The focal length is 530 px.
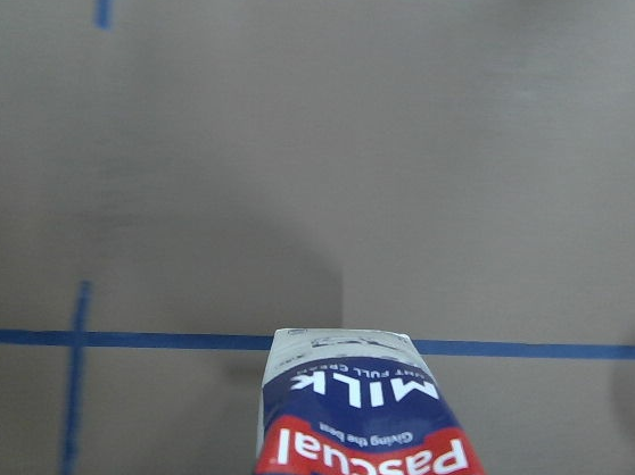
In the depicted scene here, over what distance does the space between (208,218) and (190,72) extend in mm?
100

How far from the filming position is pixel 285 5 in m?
0.363

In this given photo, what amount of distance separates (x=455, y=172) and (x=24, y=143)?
0.290 meters

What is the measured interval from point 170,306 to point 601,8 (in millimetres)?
367

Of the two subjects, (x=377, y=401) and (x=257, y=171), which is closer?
(x=377, y=401)

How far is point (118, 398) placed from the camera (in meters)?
0.348

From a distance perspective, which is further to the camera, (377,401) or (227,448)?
(227,448)

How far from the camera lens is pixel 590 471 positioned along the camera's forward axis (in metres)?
0.365

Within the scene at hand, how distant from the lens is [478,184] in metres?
0.367

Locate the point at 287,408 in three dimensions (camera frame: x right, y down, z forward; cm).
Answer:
(-1.1, 6.2, 19.1)

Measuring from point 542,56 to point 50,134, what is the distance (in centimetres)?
34.1

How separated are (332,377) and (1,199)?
0.880ft

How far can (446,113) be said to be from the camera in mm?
367

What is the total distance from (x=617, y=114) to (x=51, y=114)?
0.390 m

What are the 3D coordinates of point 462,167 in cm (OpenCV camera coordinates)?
(10.0, -4.8, 36.7)

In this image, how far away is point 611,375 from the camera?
368mm

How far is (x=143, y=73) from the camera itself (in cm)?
35.6

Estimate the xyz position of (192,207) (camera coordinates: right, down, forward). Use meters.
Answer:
(-0.083, -0.020, 0.355)

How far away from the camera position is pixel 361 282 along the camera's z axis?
36.0cm

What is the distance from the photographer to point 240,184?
358 mm
